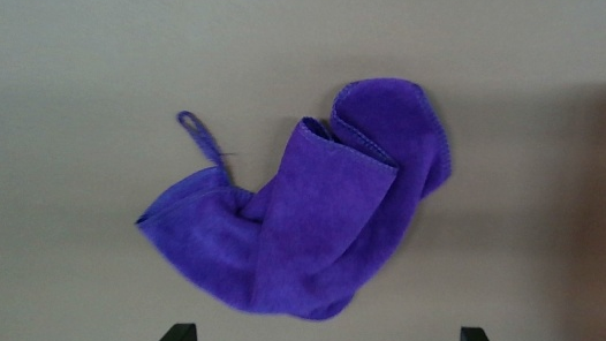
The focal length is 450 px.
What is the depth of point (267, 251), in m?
0.31
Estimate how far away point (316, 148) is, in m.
0.29
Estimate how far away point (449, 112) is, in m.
0.32
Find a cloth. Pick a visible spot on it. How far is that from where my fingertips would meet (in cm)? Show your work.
Where the fingertips would meet: at (332, 335), depth ≈ 16.4 cm
Cloth: at (292, 247), depth ≈ 30.6 cm
Ahead = object depth - fingertip depth = 30.6 - 16.4 = 14.2 cm
Right of the fingertips ≈ -3.7 cm
Down from the fingertips ≈ -0.9 cm
Distance = sqrt(ahead^2 + right^2 + down^2) = sqrt(14.2^2 + (-3.7)^2 + (-0.9)^2) = 14.7 cm
